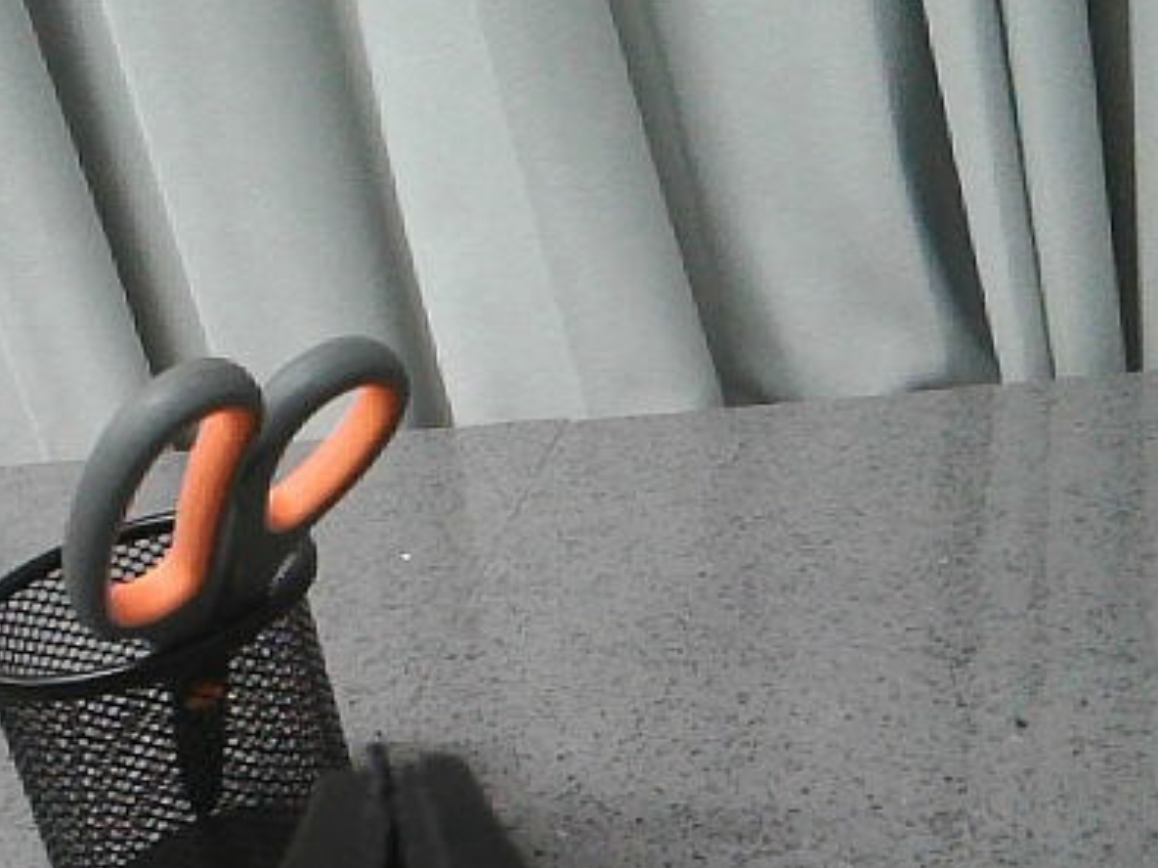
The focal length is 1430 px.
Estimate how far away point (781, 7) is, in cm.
60.2
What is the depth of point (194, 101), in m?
0.667
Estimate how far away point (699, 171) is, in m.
0.649
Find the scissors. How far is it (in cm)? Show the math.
Pixel: (244, 520)
Opposite edges: (93, 632), (314, 348)
Span in pixels = sqrt((314 - 93)^2 + (632 - 348)^2) = 360 px
True span: about 7.3 cm
Distance from the camera = focal length * true span / span in pixels = 1430 * 7.3 / 360 = 29.0 cm
